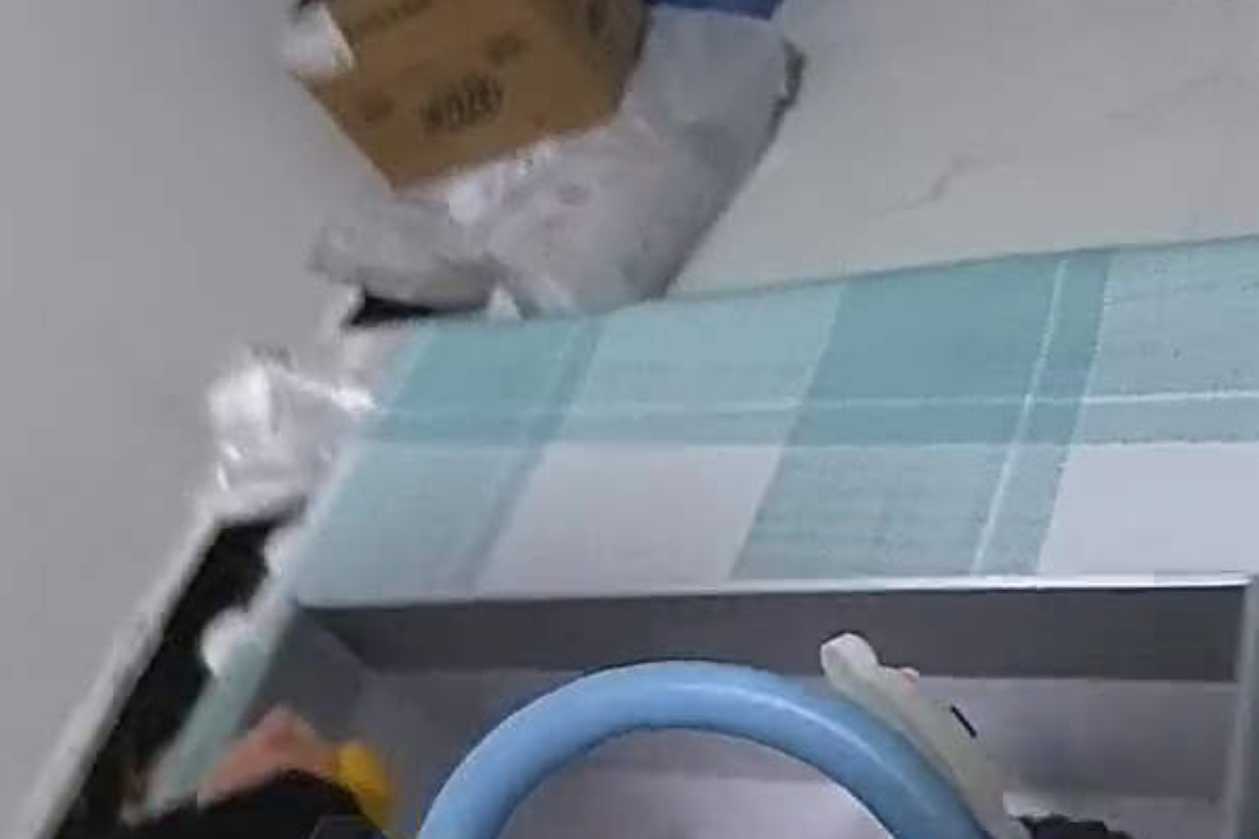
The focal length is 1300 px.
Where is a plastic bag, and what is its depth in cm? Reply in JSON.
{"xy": [584, 221], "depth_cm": 104.5}
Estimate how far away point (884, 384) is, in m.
0.295
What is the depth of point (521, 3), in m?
1.007
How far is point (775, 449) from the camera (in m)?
0.300
